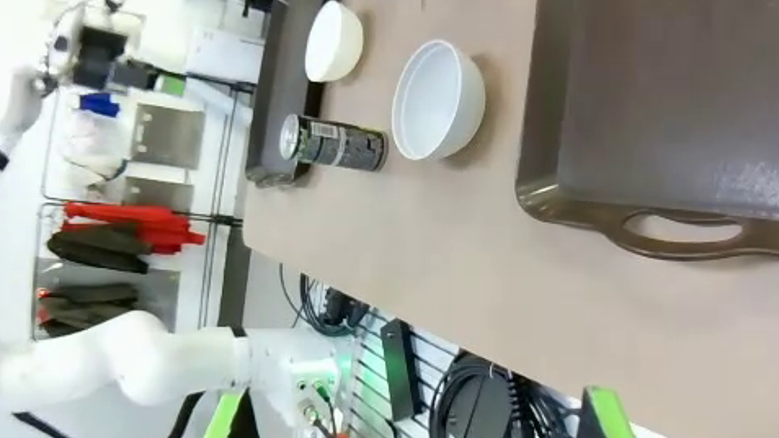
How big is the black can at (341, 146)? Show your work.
Actual size ≈ 12.4 cm
Edges: (280, 135), (386, 155)
Size in the image = sqrt((386 - 280)^2 + (155 - 135)^2) = 108 px
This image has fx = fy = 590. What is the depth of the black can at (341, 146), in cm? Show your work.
Depth = focal length * actual size / size in the image = 590 * 12.4 / 108 = 67.7 cm
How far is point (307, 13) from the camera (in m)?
0.984
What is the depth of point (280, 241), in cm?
97.4
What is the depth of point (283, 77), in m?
1.053
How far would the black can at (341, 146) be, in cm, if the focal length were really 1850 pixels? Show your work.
Depth = focal length * actual size / size in the image = 1850 * 12.4 / 108 = 212.4 cm
